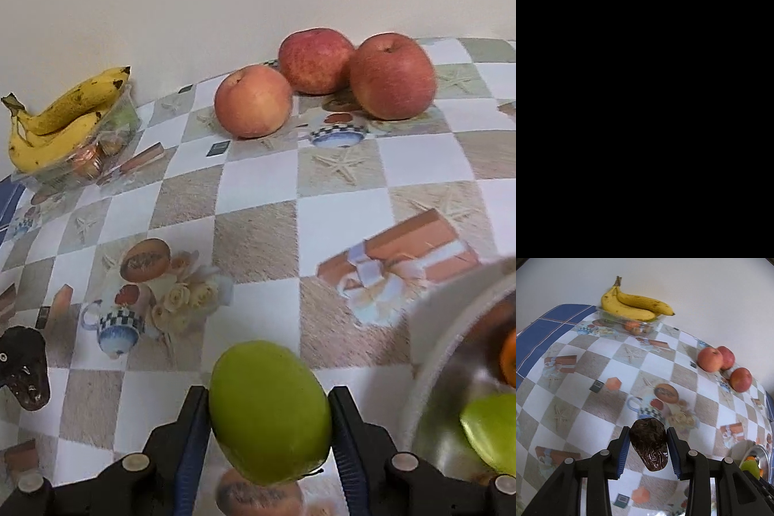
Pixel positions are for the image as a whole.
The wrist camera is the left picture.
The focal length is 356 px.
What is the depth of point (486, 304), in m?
0.16
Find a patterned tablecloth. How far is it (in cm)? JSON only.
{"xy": [325, 220], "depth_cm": 24.1}
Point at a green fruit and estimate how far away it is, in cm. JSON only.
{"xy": [270, 410], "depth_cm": 10.0}
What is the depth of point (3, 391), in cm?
29.5
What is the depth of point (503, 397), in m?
0.14
